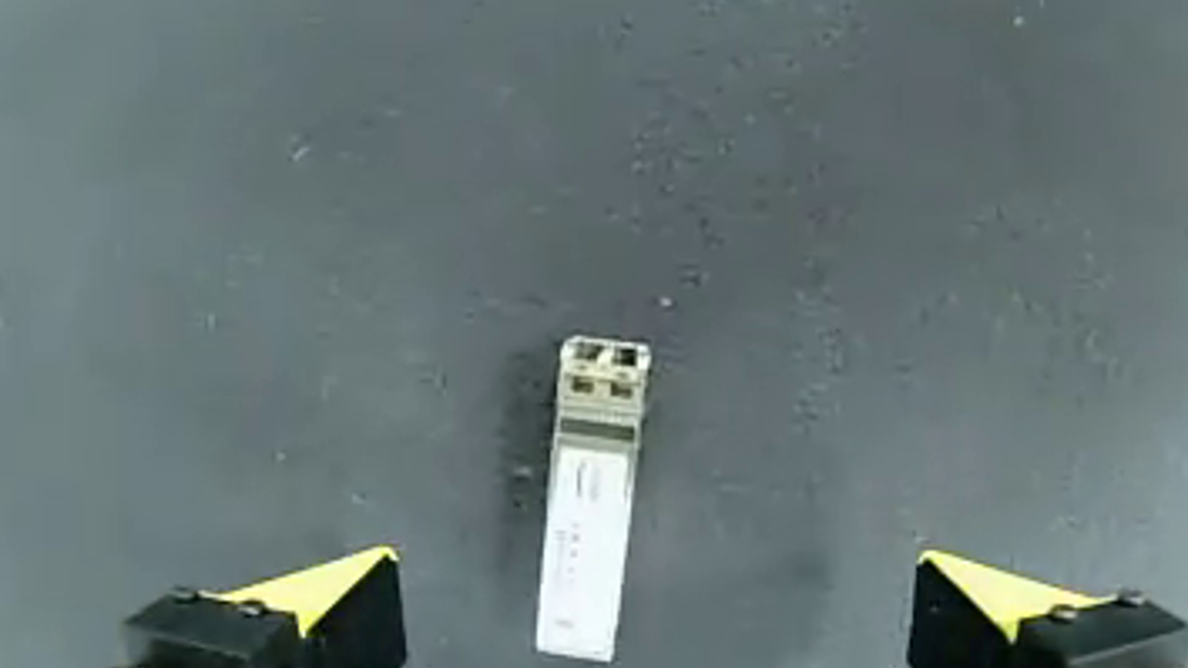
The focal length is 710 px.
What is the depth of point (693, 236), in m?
0.12
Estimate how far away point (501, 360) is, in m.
0.12
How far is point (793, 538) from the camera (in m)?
0.11
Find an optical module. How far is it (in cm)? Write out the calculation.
Location: (595, 545)
Opposite edges: (547, 494), (631, 503)
Apparent span = √((631 - 547)² + (503 - 494)²) = 84 px
True span ≈ 1.3 cm
Depth = focal length × true span / apparent span = 710 × 1.3 / 84 = 11.0 cm
